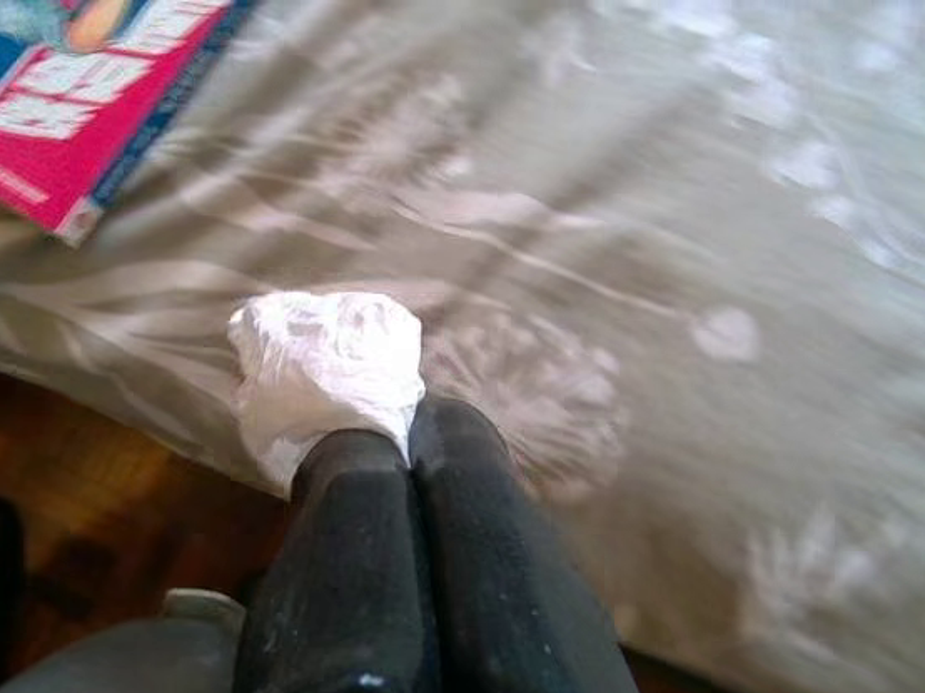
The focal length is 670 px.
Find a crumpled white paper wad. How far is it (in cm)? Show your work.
Position in the image: (326, 373)
Endpoints: (236, 394), (420, 377)
Size in pixels = √((420 − 236)² + (394 − 377)²) = 185 px
Physical size ≈ 2.8 cm
Depth = focal length × physical size / size in pixels = 670 × 2.8 / 185 = 10.1 cm
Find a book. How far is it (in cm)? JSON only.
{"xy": [40, 82], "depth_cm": 23.7}
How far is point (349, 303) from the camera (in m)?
0.105
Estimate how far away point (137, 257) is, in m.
0.248
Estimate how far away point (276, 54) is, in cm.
24.7
